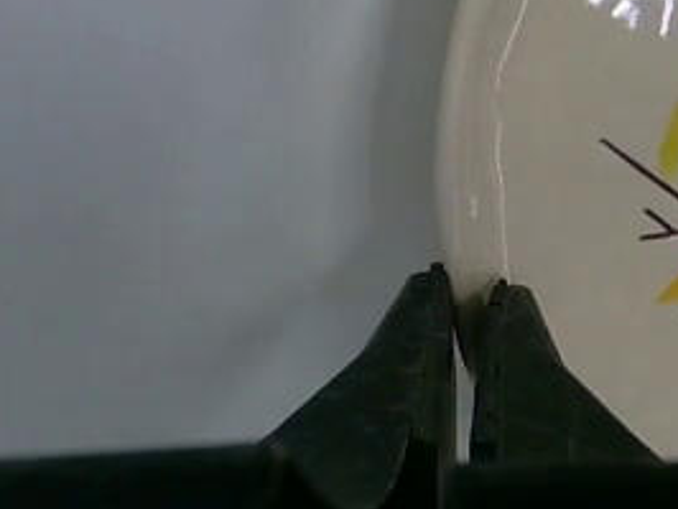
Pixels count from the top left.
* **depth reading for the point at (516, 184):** 0.164 meters
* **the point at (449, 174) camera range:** 0.166 meters
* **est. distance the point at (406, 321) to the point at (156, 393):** 0.073 meters
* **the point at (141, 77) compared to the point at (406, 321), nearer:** The point at (406, 321)
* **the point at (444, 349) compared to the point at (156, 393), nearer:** The point at (444, 349)
